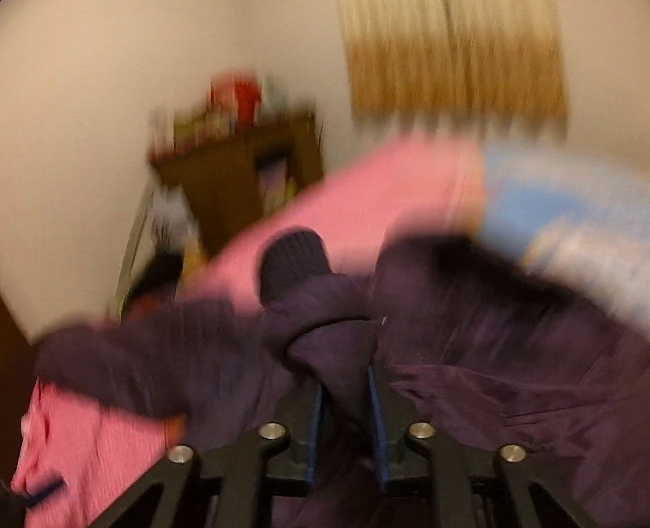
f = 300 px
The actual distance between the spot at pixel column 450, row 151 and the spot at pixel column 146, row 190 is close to 162 cm.
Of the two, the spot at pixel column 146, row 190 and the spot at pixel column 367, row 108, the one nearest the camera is the spot at pixel column 146, row 190.
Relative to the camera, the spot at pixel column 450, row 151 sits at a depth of 86 cm.
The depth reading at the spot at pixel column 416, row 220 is 47 cm.
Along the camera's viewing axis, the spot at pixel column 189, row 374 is 24 cm out.
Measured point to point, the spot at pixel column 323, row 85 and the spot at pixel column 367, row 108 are 40 cm apart.
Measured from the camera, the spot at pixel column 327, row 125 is 211 cm away.
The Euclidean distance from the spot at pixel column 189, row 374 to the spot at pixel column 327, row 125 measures 220 cm.
